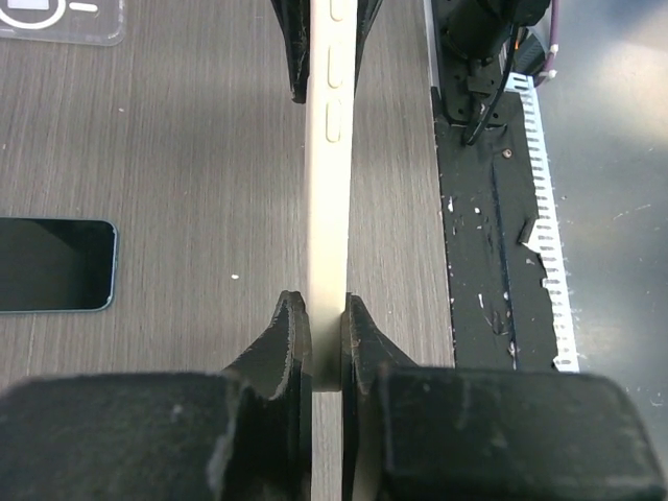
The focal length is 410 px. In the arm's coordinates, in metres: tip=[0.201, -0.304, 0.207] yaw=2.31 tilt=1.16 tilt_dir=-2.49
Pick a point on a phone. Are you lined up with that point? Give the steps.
Phone: at (56, 261)
Where the gripper would land if it went straight down: (325, 302)
Error right in the image ≈ -0.169 m
Error up in the image ≈ 0.054 m
Image right, in the arm's axes = (cos(yaw), sin(yaw)) = (cos(2.31), sin(2.31)) = (-0.674, 0.739)
Image up, in the arm's axes = (-sin(yaw), cos(yaw)) = (-0.739, -0.674)
Move = error right × image right + error up × image up = -0.169 × (-0.674, 0.739) + 0.054 × (-0.739, -0.674) = (0.074, -0.161) m
Target = tip + move = (0.201, -0.304) + (0.074, -0.161) = (0.275, -0.465) m
Length of the move = √(0.074² + (-0.161)²) = 0.177 m
Lined up (within 0.02 m)? 0.177 ≥ 0.02, so no
